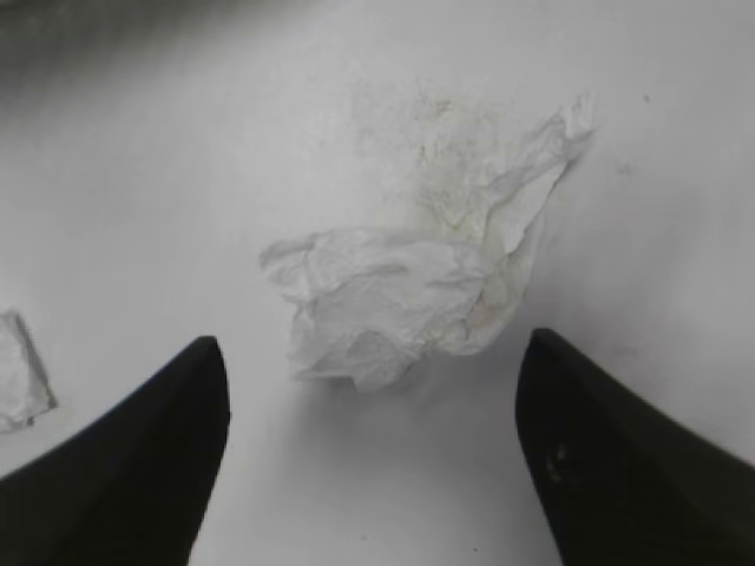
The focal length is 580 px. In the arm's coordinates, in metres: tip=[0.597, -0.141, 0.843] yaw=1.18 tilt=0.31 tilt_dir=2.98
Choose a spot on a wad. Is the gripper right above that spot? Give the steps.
Wad: at (413, 289)
Spot straight below the gripper: (384, 320)
Gap right in the picture ~ 0.008 m
Gap up in the picture ~ 0.009 m
Picture right, in the arm's axes = (cos(yaw), sin(yaw)) = (cos(1.18), sin(1.18)) = (0.381, 0.925)
Picture up, in the arm's axes = (-sin(yaw), cos(yaw)) = (-0.925, 0.381)
Move = gap right * picture right + gap up * picture up = 0.008 * (0.381, 0.925) + 0.009 * (-0.925, 0.381) = (-0.005, 0.011) m
New position = tip + move = (0.597, -0.141) + (-0.005, 0.011) = (0.592, -0.130) m
Distance to move = sqrt((-0.005)**2 + 0.011**2) = 0.012 m
Lined up (within 0.02 m)? 0.012 < 0.02, so yes
